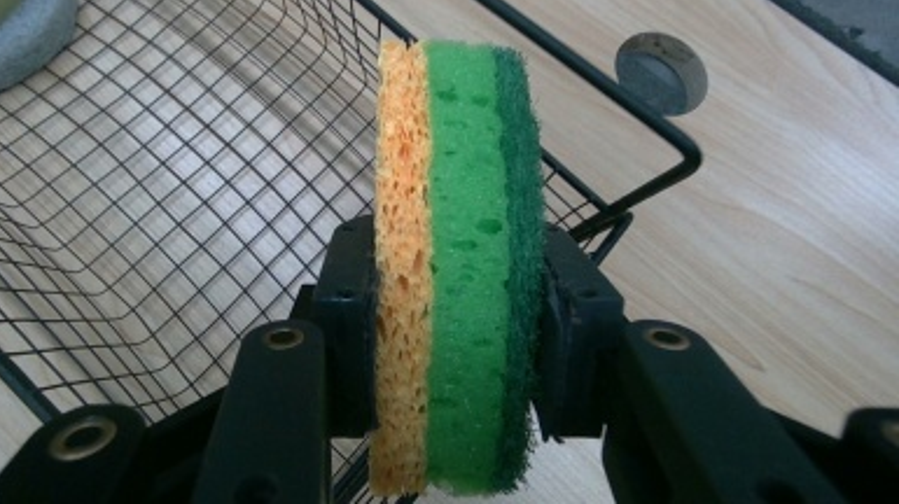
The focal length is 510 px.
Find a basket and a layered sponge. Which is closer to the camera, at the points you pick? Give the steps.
Basket: pixel (136, 190), depth ≈ 21.6 cm
Layered sponge: pixel (456, 141), depth ≈ 8.2 cm
Depths: 8.2 < 21.6
Answer: layered sponge
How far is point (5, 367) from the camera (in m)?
0.120
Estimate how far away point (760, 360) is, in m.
0.220
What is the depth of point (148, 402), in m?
0.193
